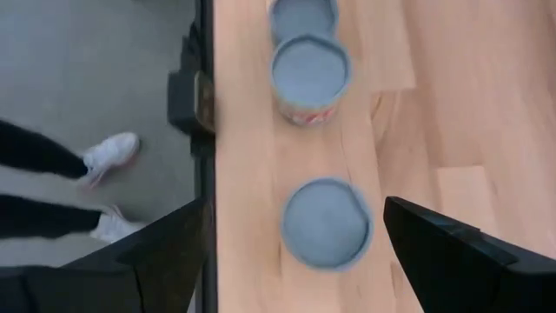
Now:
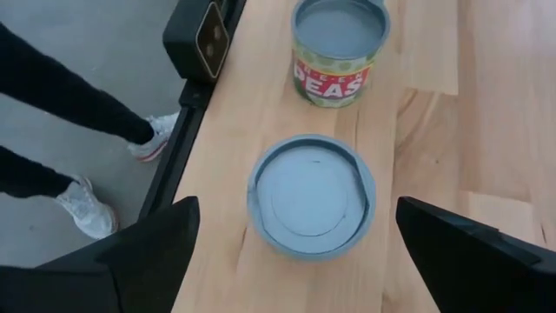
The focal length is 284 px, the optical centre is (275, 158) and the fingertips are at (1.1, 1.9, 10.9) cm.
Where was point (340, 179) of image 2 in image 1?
[343, 205]
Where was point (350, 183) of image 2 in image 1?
[350, 206]
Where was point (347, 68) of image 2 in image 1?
[324, 107]
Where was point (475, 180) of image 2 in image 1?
[441, 157]
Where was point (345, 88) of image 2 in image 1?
[325, 115]
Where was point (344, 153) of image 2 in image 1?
[341, 185]
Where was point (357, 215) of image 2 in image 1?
[361, 229]
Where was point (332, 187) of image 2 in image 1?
[338, 212]
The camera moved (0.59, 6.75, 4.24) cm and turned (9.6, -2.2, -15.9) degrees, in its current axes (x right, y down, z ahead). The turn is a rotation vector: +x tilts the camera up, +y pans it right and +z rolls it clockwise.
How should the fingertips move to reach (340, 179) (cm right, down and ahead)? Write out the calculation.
Same point in image 1: (343, 205)
Lens distortion: small
With the camera's turn undone = (343, 205) rotated by (-9.6, 2.2, 15.9) degrees = (335, 276)
Shift in y = 276 - 179 = 97 px
Pixels from centre = 276 - 158 = 118 px
Depth = (focal length * move down - pixels from centre * move ahead) / shift = (284 * 6.75 - 118 * 4.24) / 97 = (1917 - 500.32) / 97 = 1416.68 / 97 = 14.6 cm
Right of the camera = (x - centre x) * depth / focal length = (340 - 275) * 14.6 / 284 = 3.3 cm
Down from the camera = (y - centre y) * depth / focal length = (179 - 158) * 14.6 / 284 = 1.1 cm
From the fingertips = (right, down, depth) - fingertips = (3.3, 1.1, 14.6) - (1.1, 1.9, 10.9) = (2.2, -0.8, 3.7) cm
Is that point where the fingertips would close? no
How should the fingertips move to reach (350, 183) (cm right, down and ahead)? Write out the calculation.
Same point in image 1: (350, 206)
Lens distortion: small
With the camera's turn undone = (350, 206) rotated by (-9.6, 2.2, 15.9) degrees = (342, 279)
Shift in y = 279 - 183 = 96 px
Pixels from centre = 279 - 158 = 121 px
Depth = (focal length * move down - pixels from centre * move ahead) / shift = (284 * 6.75 - 121 * 4.24) / 96 = (1917 - 513.04) / 96 = 1403.96 / 96 = 14.6 cm
Right of the camera = (x - centre x) * depth / focal length = (350 - 275) * 14.6 / 284 = 3.9 cm
Down from the camera = (y - centre y) * depth / focal length = (183 - 158) * 14.6 / 284 = 1.3 cm
From the fingertips = (right, down, depth) - fingertips = (3.9, 1.3, 14.6) - (1.1, 1.9, 10.9) = (2.8, -0.6, 3.7) cm
Is that point where the fingertips would close? no
